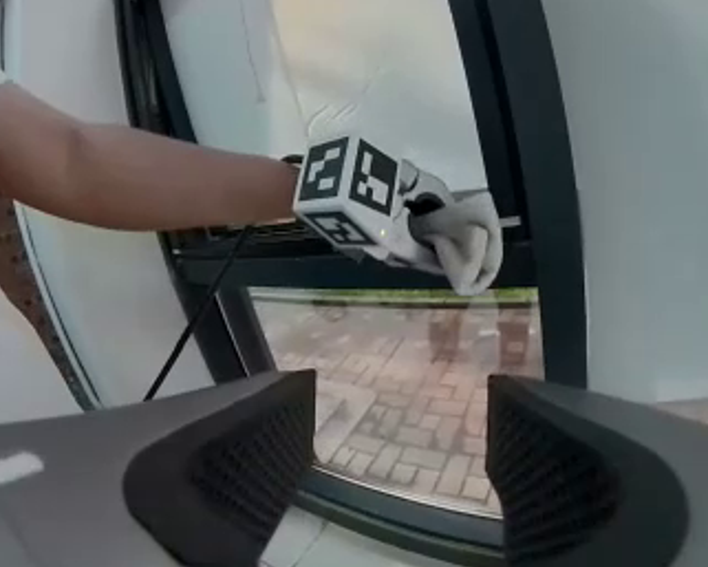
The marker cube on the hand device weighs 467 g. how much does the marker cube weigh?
The marker cube weighs 467 g.

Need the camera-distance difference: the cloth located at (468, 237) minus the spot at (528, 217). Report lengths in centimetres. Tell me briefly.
That's about -5.7 cm.

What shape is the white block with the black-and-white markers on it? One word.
Cube

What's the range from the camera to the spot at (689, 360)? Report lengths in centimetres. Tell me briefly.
That's 38.6 cm.

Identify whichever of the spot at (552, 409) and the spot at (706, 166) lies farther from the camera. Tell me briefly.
The spot at (706, 166), it's more distant.

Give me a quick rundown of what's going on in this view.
A bare arm reaches in from the left toward a dark-framed window, with a white device covered in black-and-white markers at the hand and a pale cloth at its end. Brick paving shows through the lower glass pane. Two dark ridged gripper jaws are in the foreground.

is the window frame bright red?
No, it's dark.

